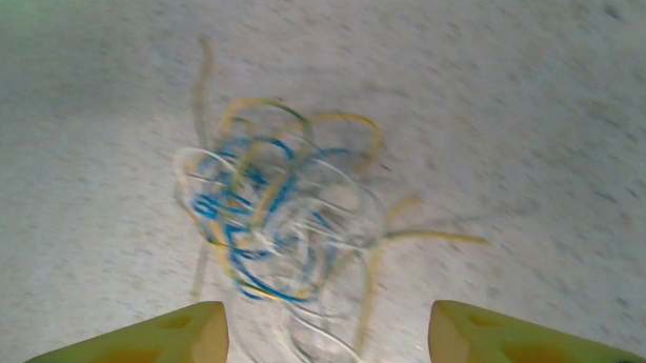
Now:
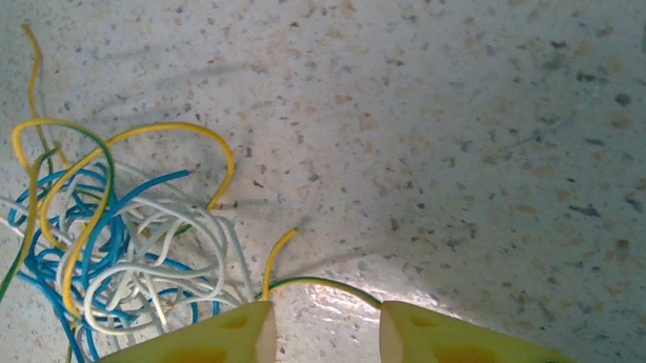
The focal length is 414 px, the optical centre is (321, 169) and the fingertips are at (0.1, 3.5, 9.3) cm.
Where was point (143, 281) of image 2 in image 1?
[295, 223]
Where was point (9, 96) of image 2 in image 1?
[168, 86]
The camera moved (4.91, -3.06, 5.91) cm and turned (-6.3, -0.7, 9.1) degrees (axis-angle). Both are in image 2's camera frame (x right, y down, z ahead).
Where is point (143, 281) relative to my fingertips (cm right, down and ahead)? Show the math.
In image 1: (295, 223)
Lens distortion: small
With the camera's turn undone = (295, 223) rotated by (6.3, 0.7, -9.1) degrees = (305, 180)
Shift in x = 305 - 143 = 162 px
Pixels from centre = 305 - 321 = -16 px
Depth = (focal length × move right - pixels from centre × move ahead) / shift = (414 × 4.91 - (-16) × 5.91) / 162 = (2032.74 - (-94.56)) / 162 = 2127.3 / 162 = 13.1 cm
Right of the camera = (x - centre x) × depth / focal length = (143 - 321) × 13.1 / 414 = -5.6 cm
Down from the camera = (y - centre y) × depth / focal length = (281 - 169) × 13.1 / 414 = 3.5 cm
Offset = (right, down, depth) - fingertips = (-5.6, 3.5, 13.1) - (0.1, 3.5, 9.3) = (-5.7, 0.0, 3.8) cm
If I closed now, would that point be between the fingertips? no
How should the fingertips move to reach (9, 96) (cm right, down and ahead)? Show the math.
In image 1: (168, 86)
Lens distortion: small
With the camera's turn undone = (168, 86) rotated by (6.3, 0.7, -9.1) degrees = (155, 64)
Shift in x = 155 - 9 = 146 px
Pixels from centre = 155 - 321 = -166 px
Depth = (focal length × move right - pixels from centre × move ahead) / shift = (414 × 4.91 - (-166) × 5.91) / 146 = (2032.74 - (-981.06)) / 146 = 3013.8 / 146 = 20.6 cm
Right of the camera ≈ -15.7 cm
Down from the camera ≈ -3.7 cm
Offset = (right, down, depth) - fingertips = (-15.7, -3.7, 20.6) - (0.1, 3.5, 9.3) = (-15.8, -7.2, 11.3) cm
If I closed now, would that point be between the fingertips? no
